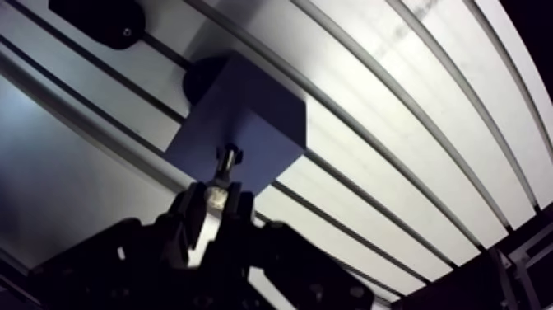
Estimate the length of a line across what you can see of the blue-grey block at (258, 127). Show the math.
Real span ~ 7.8 cm
Edge pixels: (191, 109), (304, 140)
Apparent span = sqrt((304 - 191)**2 + (140 - 109)**2) = 117 px
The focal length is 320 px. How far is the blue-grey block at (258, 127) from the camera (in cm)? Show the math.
Depth = focal length * real span / apparent span = 320 * 7.8 / 117 = 21.3 cm
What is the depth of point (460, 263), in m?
0.38
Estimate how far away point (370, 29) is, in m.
0.22
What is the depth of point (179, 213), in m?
0.14
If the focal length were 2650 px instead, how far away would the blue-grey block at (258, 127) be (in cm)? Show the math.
Depth = focal length * real span / apparent span = 2650 * 7.8 / 117 = 176.7 cm
